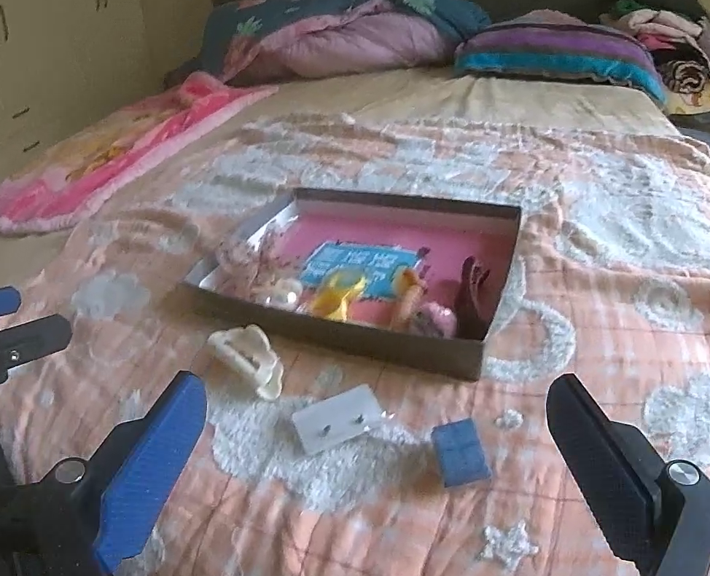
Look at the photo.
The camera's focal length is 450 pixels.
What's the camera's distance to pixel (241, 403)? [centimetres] 35.1 centimetres.
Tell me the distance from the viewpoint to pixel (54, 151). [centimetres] 121.7 centimetres.
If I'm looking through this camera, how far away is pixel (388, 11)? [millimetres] 1305 millimetres.
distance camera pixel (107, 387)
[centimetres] 37.6 centimetres.
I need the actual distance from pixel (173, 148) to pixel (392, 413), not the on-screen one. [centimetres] 88.6 centimetres.
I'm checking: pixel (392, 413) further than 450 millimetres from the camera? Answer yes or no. No.
